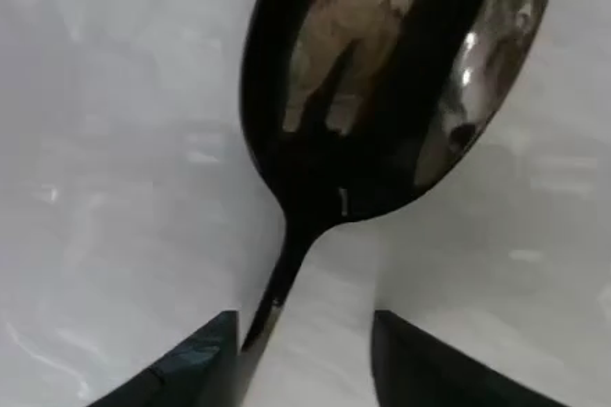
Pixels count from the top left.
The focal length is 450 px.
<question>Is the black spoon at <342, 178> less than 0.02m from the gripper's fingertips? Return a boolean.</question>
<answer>false</answer>
